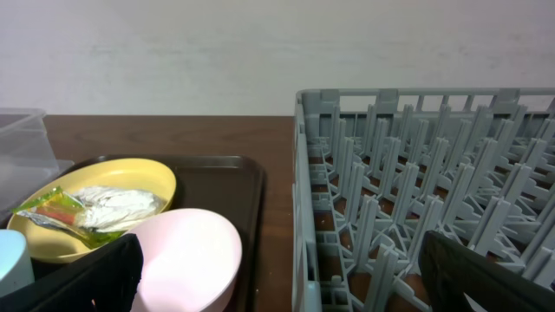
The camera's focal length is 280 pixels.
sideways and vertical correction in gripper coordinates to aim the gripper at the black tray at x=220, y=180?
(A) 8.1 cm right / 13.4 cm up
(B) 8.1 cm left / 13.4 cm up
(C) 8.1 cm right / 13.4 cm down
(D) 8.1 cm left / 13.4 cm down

D

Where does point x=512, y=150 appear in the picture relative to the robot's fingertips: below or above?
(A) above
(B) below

A

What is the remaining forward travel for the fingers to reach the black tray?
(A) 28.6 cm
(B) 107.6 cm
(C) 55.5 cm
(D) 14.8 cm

A

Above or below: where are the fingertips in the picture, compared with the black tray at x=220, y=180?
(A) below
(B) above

A

